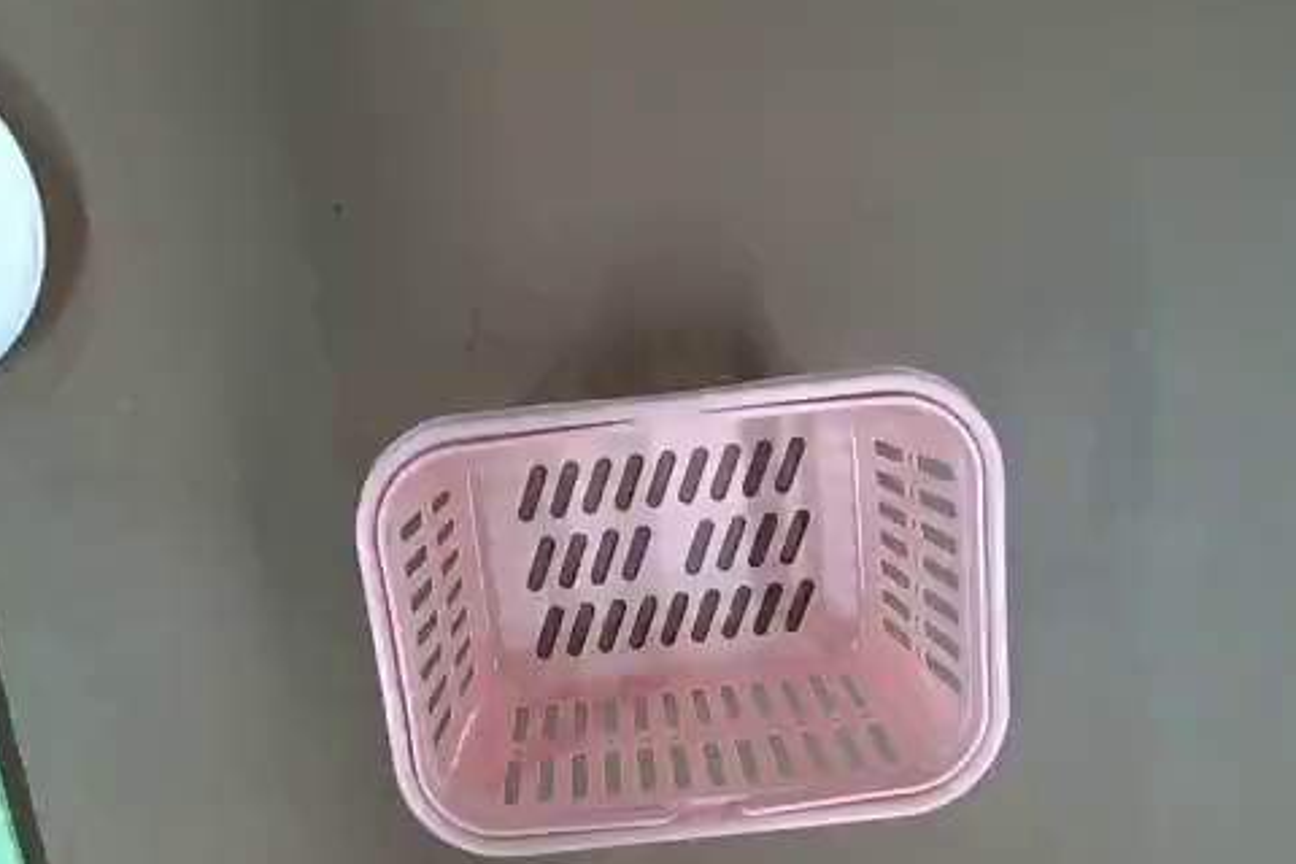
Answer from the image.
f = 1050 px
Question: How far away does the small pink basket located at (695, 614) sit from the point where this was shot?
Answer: 612 millimetres

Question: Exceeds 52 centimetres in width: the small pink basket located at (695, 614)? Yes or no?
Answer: no

